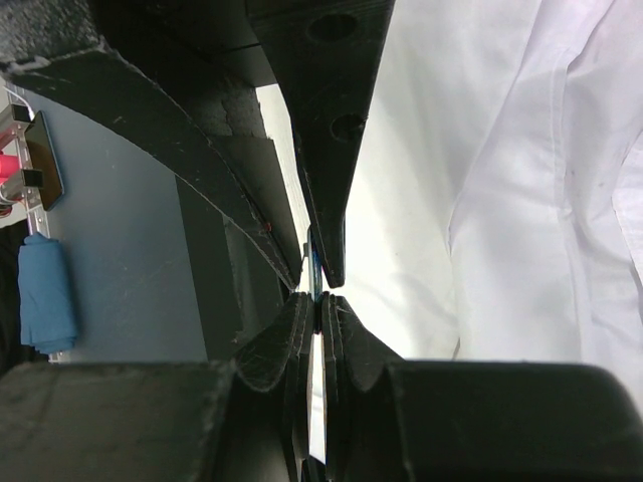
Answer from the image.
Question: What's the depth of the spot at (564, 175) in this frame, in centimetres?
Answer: 23.3 centimetres.

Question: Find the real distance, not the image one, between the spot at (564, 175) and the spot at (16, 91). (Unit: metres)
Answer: 0.915 metres.

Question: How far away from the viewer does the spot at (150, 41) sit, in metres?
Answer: 0.073 metres.

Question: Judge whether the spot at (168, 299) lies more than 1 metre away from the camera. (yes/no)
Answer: No.

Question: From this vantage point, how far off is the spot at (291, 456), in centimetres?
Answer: 6.1 centimetres.

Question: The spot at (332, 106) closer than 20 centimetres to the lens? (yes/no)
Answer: Yes.

